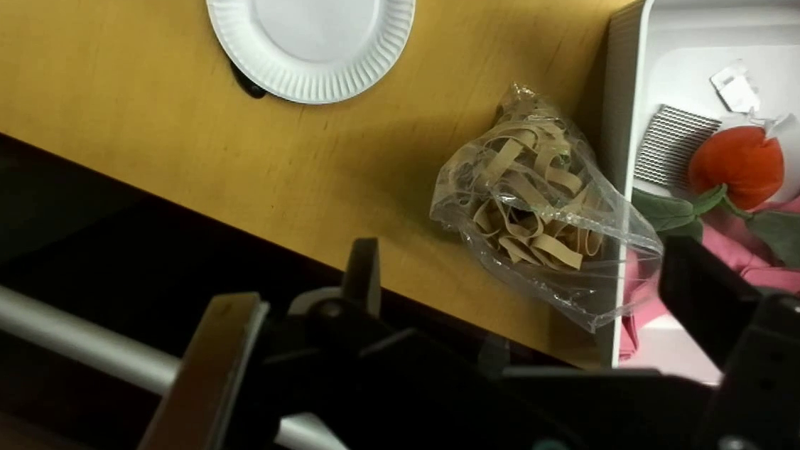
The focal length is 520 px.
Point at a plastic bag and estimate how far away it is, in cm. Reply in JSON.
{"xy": [554, 231], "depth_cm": 43.1}
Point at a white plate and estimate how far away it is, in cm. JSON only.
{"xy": [311, 2], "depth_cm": 55.7}
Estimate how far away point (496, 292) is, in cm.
62.9
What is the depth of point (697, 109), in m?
0.542
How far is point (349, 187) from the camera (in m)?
0.611
